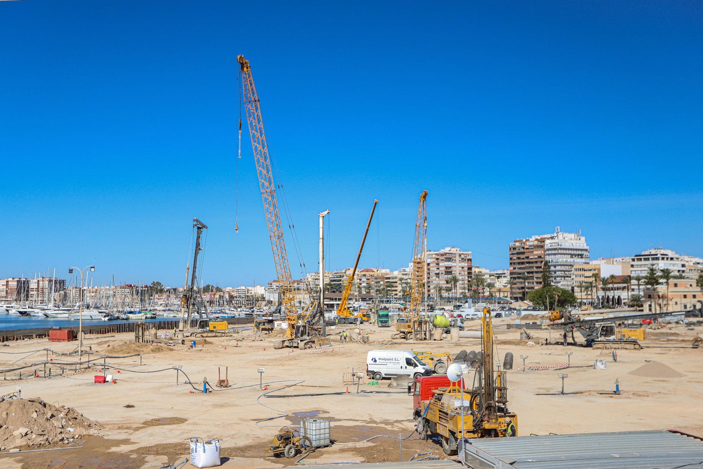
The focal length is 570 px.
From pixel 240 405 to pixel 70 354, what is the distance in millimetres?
35581

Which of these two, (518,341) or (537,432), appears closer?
(537,432)

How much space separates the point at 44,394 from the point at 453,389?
25.7 metres

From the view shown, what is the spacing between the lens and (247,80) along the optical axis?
78125 mm

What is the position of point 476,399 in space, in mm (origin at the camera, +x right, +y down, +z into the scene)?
(4074, 5374, 18484)

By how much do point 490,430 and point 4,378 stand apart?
36163 mm

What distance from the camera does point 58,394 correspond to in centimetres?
3275

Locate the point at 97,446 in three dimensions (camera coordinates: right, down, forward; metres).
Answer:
(-9.36, 7.80, 20.91)

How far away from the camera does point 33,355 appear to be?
58.2m

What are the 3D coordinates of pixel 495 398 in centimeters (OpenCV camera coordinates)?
(476, 540, 1869)

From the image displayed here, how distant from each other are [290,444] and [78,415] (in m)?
9.84

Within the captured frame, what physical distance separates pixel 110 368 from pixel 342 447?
31.0 meters

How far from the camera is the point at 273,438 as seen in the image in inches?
835

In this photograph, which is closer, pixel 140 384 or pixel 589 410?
pixel 589 410

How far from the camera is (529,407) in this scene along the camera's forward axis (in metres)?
28.3

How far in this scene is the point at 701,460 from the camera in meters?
11.2

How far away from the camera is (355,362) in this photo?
170ft

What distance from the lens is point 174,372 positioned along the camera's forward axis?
147ft

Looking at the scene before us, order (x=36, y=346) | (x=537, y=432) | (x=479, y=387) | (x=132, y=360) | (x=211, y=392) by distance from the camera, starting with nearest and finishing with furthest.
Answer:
(x=479, y=387)
(x=537, y=432)
(x=211, y=392)
(x=132, y=360)
(x=36, y=346)

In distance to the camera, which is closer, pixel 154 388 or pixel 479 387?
pixel 479 387

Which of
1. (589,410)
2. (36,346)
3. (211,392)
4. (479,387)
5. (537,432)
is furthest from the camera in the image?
(36,346)

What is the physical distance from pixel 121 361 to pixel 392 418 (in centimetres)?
3443

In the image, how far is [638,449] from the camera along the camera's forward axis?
12125 millimetres
